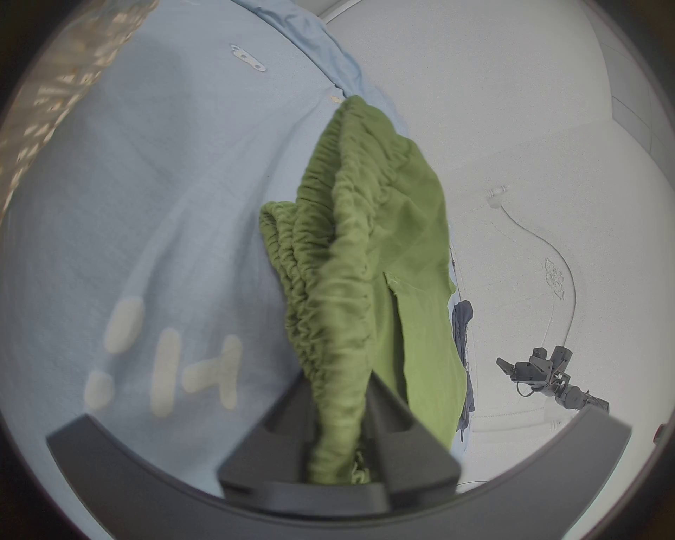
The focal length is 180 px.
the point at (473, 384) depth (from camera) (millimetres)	663
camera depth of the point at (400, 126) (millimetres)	478
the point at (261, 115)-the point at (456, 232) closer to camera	point at (261, 115)
